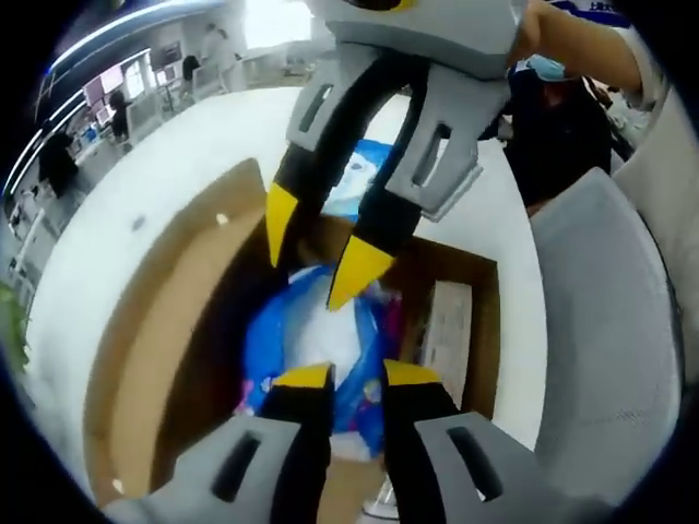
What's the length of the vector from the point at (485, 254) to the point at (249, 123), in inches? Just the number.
21.6
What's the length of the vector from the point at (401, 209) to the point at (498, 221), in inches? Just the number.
10.3
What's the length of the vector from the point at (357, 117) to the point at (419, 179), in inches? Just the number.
1.8
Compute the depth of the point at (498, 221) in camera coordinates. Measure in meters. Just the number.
0.274
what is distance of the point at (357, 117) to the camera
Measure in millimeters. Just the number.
94
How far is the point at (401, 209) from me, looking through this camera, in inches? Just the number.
3.4
